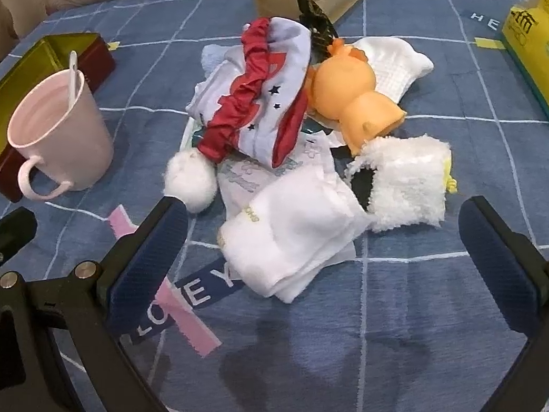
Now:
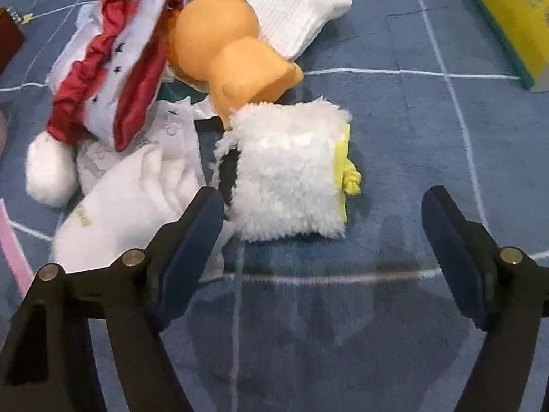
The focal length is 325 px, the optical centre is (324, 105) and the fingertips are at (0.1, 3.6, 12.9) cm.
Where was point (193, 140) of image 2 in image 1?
[330, 162]
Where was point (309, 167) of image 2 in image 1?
[431, 176]
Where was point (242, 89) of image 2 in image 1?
[376, 126]
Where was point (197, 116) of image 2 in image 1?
[329, 145]
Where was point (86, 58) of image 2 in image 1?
[235, 94]
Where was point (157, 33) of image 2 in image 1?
[304, 81]
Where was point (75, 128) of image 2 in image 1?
[227, 148]
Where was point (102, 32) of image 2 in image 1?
[244, 74]
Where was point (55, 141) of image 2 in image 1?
[202, 158]
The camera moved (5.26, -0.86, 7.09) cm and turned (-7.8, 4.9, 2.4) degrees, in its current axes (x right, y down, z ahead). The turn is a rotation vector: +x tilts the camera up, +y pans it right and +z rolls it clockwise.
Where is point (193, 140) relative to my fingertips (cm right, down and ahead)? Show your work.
Same point in image 1: (330, 162)
Lens distortion: too large to triangulate
Depth ~ 15.4 cm
Right of the camera ~ -6.6 cm
Down from the camera ~ 1.8 cm
Offset = (right, down, depth) - fingertips = (-6.6, 1.8, 15.4) - (0.1, 3.6, 12.9) = (-6.7, -1.8, 2.5) cm
Is that point where the fingertips would close? no
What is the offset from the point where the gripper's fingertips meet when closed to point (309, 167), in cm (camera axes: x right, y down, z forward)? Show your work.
Same point in image 1: (431, 176)
Lens distortion: too large to triangulate
Depth ~ 11.7 cm
Right of the camera = (x - centre x) * depth / focal length = (309 - 324) * 11.7 / 325 = -0.5 cm
Down from the camera = (y - centre y) * depth / focal length = (167 - 105) * 11.7 / 325 = 2.2 cm
Offset = (right, down, depth) - fingertips = (-0.5, 2.2, 11.7) - (0.1, 3.6, 12.9) = (-0.6, -1.4, -1.2) cm
Is that point where the fingertips would close? maybe
